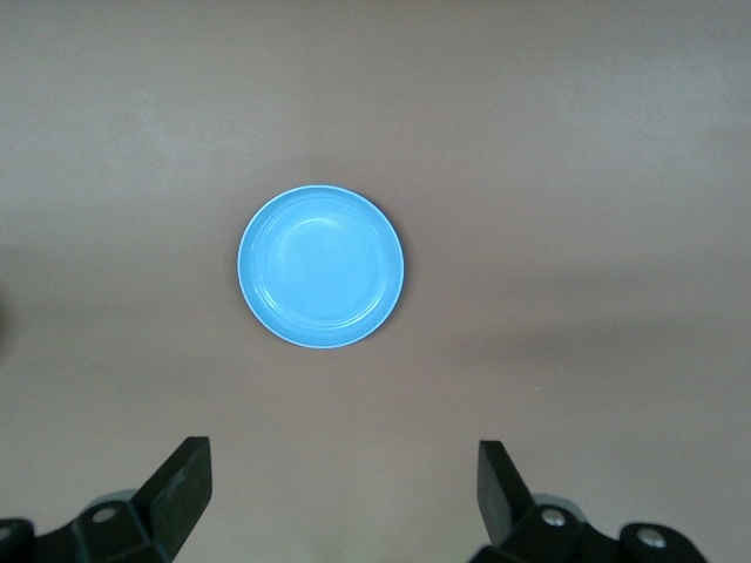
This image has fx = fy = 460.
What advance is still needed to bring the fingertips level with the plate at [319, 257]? 40.7 cm in the pointing direction.
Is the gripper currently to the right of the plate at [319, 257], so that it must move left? yes
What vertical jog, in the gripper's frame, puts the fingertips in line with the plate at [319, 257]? The gripper should go 4.5 cm up.
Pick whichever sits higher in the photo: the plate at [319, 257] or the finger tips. The plate at [319, 257] is higher in the photo.
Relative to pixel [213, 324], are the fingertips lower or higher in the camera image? In the camera image, the fingertips appear lower than pixel [213, 324].
